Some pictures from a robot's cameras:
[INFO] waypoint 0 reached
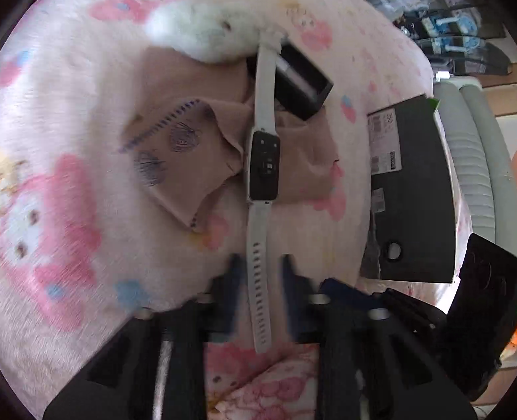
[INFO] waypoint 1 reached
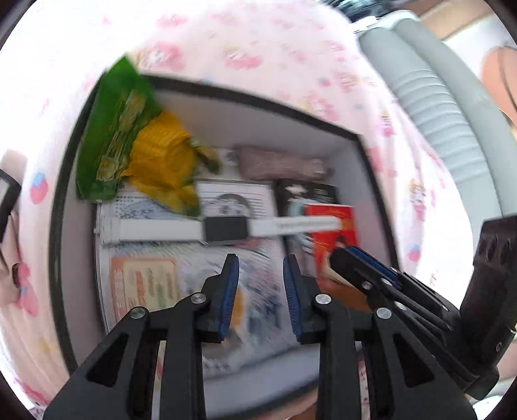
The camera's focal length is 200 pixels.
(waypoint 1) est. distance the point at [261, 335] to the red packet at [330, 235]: 0.128 m.
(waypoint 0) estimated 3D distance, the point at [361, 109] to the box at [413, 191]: 0.113 m.
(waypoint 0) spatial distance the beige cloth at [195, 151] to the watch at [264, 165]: 0.038 m.
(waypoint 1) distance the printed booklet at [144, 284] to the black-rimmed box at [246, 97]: 0.173 m.
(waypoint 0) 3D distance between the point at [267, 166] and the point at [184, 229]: 0.055 m.
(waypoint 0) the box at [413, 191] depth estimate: 0.185 m.
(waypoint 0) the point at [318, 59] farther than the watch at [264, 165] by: 0.044 m.
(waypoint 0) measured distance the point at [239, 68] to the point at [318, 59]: 0.104 m.
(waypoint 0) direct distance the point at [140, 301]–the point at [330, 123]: 0.184 m.
